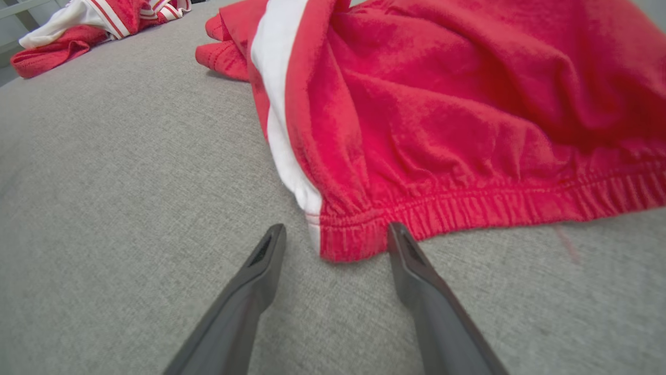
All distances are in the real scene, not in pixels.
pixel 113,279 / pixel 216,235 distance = 4.8 centimeters
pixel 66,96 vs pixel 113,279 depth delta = 11.5 centimeters
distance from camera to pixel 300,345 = 8.5 centimeters
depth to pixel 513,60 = 9.5 centimeters
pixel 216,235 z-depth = 11.3 centimeters
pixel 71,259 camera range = 11.9 centimeters
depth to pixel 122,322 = 9.8 centimeters
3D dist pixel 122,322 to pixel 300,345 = 7.3 centimeters
